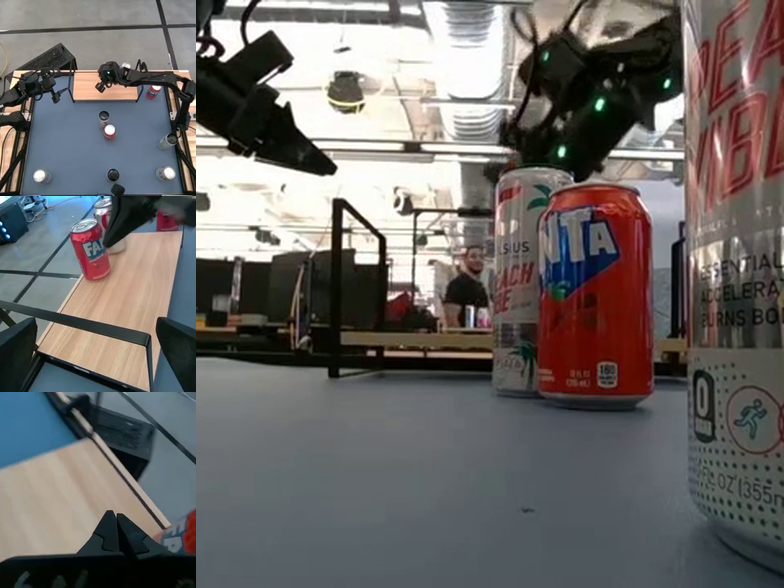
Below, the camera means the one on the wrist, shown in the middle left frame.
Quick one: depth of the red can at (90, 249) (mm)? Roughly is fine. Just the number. 361
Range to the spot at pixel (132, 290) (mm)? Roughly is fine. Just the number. 377
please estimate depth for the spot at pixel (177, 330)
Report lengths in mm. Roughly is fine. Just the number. 91
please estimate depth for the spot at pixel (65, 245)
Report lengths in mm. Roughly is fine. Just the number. 2639
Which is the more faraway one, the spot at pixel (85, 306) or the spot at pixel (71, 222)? spot at pixel (71, 222)
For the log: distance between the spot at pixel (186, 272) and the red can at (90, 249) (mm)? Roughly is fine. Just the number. 243
